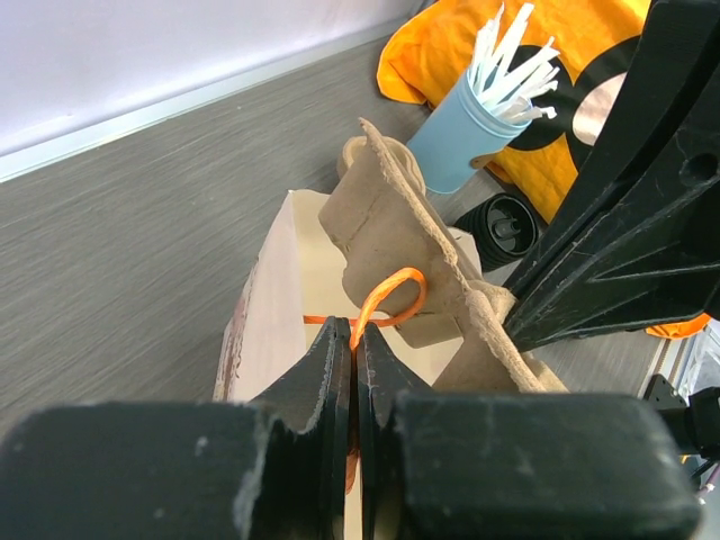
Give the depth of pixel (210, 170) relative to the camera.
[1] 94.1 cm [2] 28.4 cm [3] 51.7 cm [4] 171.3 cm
[3] 51.7 cm
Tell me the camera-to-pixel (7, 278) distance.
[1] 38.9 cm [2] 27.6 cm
[1] 38.9 cm
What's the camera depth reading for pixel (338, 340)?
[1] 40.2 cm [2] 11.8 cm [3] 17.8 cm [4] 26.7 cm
[2] 11.8 cm
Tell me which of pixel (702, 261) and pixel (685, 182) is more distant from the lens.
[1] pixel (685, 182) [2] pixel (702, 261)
[2] pixel (702, 261)
